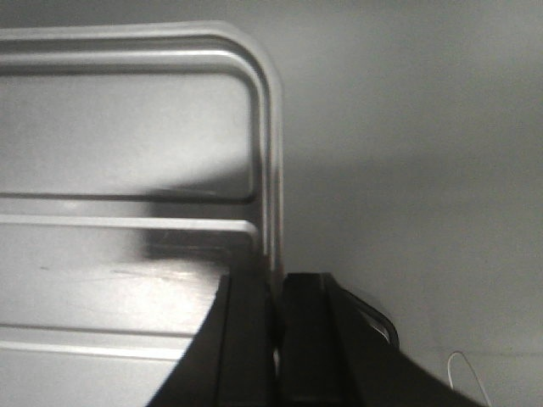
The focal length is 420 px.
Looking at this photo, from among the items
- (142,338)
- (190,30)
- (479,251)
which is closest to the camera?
(190,30)

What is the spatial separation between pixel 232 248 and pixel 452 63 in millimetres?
959

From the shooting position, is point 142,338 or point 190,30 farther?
point 142,338

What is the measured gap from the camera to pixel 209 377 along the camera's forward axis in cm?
7.3

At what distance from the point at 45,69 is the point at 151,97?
34 mm

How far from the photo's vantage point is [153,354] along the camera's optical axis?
0.145 m

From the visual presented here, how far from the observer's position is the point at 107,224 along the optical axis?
138 millimetres

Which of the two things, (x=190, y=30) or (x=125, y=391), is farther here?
(x=125, y=391)

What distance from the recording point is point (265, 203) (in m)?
0.126

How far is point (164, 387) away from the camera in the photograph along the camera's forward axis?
0.070 m

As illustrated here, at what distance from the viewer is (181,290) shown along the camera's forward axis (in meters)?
0.139

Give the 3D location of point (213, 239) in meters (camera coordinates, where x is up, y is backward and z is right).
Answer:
(-0.016, -0.131, -0.018)

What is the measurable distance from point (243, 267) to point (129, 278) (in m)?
0.041

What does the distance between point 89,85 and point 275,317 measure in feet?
0.300

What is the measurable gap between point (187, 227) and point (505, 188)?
99.3 cm

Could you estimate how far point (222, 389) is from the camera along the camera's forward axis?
0.070m

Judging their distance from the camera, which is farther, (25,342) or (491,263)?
(491,263)

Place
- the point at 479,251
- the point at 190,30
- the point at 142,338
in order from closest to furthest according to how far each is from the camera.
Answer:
the point at 190,30
the point at 142,338
the point at 479,251

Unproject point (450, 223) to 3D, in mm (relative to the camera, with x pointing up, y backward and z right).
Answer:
(-75, -938, 398)

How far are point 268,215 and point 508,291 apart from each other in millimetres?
1022

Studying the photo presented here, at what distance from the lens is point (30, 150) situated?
0.452 ft

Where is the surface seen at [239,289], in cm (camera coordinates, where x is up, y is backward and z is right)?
(-2.4, -10.2, -0.8)

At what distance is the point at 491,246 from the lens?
94.5cm
